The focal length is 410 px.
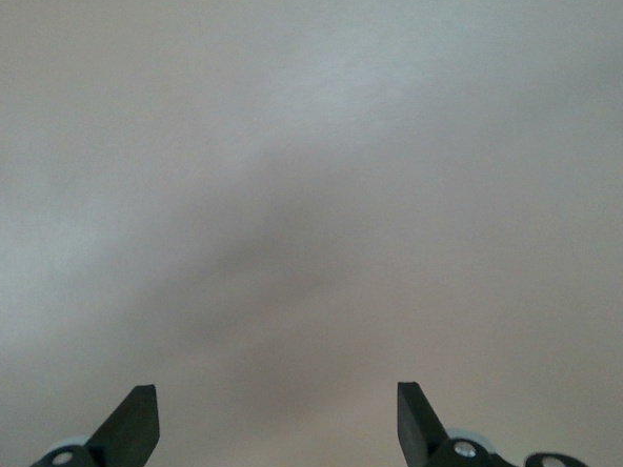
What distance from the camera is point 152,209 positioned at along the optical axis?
47.8 centimetres

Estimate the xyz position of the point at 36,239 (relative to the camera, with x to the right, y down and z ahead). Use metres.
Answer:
(-0.336, 0.007, 0.488)

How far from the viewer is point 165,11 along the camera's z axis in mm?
425

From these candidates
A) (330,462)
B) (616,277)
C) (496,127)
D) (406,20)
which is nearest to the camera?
(406,20)

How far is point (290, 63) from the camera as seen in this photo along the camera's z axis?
0.44 meters

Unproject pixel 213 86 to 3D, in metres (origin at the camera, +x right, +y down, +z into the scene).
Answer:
(-0.107, -0.160, 0.444)

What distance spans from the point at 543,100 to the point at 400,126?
6.20 inches

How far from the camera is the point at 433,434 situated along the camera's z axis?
11.4cm

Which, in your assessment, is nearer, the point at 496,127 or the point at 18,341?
the point at 496,127

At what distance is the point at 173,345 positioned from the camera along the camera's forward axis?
0.52 meters

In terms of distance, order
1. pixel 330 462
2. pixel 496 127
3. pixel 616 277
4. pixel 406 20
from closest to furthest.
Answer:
pixel 406 20
pixel 496 127
pixel 616 277
pixel 330 462

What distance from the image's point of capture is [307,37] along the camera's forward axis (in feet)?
1.42

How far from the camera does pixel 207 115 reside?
45.1cm

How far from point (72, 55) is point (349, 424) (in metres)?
0.56

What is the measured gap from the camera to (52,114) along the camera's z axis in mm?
451

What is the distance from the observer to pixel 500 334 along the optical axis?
0.52m

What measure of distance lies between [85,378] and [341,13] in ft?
1.81

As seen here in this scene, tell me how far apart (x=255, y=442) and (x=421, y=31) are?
55.4 centimetres

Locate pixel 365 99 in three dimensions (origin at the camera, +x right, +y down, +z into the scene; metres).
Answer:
(0.059, -0.146, 0.447)

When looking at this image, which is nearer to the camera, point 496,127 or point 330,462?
point 496,127

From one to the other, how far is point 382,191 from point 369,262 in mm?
86

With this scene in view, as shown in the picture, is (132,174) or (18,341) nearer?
(132,174)

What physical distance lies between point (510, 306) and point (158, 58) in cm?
50.5
